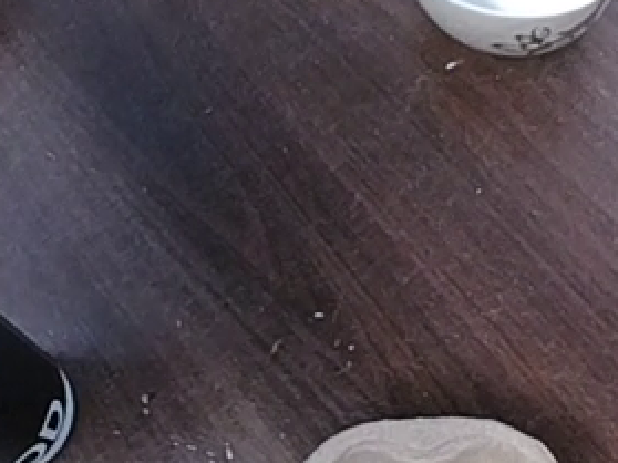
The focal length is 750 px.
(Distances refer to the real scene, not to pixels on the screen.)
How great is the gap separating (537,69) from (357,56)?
0.097 m

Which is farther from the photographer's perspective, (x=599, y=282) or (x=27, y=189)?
(x=27, y=189)

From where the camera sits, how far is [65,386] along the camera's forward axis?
33.4 cm

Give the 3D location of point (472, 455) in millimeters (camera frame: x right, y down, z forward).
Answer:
(62, 84, 272)

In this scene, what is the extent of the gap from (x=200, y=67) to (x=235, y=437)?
0.207m

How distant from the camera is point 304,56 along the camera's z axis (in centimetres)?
40.6

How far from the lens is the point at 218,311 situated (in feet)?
1.157

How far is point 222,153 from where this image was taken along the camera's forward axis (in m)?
0.389

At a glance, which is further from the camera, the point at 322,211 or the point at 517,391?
the point at 322,211

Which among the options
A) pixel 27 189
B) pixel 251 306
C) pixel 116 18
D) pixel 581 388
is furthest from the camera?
pixel 116 18

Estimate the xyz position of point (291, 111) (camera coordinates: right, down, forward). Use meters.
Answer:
(-0.009, -0.063, 0.393)

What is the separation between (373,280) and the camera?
34.7 centimetres

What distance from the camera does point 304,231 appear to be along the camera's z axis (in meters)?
0.363

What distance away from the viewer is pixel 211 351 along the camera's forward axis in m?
0.345

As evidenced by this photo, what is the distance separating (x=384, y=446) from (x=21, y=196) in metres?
0.250

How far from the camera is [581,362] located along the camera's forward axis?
0.315 metres

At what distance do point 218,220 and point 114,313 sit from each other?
0.069 meters

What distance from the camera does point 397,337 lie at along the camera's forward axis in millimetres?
334

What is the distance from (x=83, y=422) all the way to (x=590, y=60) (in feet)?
1.044

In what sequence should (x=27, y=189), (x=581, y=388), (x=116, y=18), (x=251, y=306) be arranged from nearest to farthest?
1. (x=581, y=388)
2. (x=251, y=306)
3. (x=27, y=189)
4. (x=116, y=18)

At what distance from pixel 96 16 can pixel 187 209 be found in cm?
16.0

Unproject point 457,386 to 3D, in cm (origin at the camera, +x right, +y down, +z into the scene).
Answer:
(6.5, 6.7, 32.0)

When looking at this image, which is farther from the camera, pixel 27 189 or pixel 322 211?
pixel 27 189
